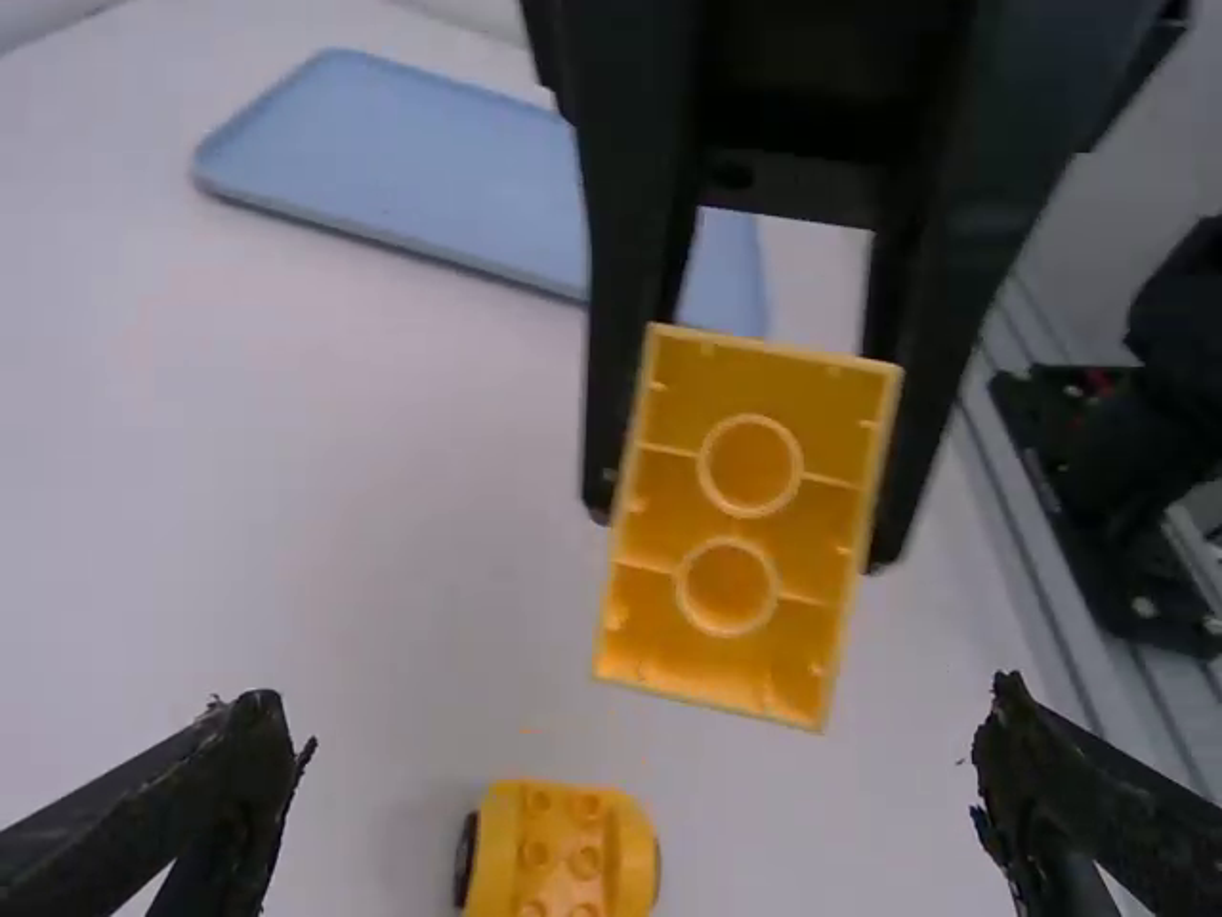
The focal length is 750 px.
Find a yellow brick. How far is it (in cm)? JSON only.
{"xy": [745, 526], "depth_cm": 9.8}
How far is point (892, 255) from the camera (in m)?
0.131
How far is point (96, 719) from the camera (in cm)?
23.5
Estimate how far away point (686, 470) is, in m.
0.098
